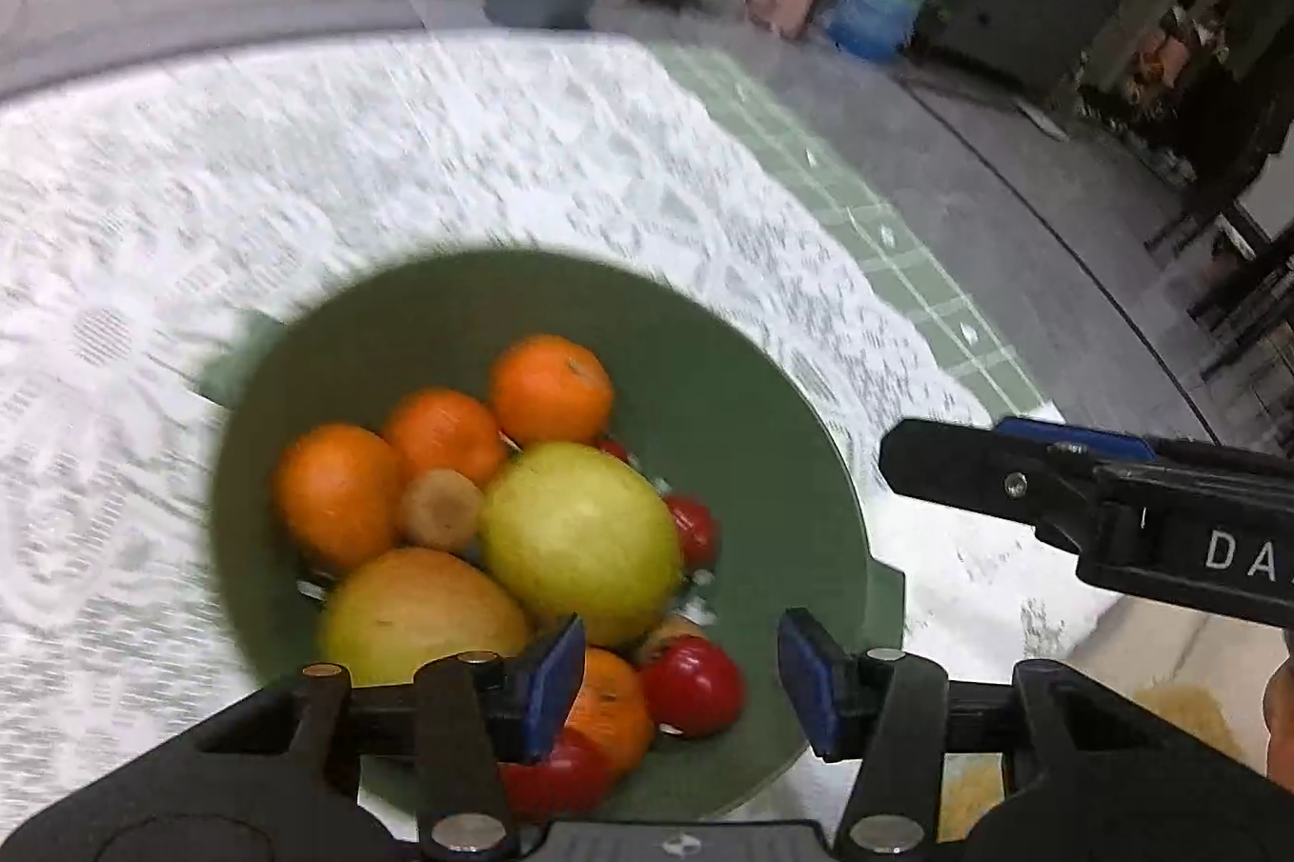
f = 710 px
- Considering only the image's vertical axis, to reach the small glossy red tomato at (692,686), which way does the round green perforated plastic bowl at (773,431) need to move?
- Down.
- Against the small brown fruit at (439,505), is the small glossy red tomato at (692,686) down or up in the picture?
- Down.
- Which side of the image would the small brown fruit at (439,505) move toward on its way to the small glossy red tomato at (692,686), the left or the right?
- Right.
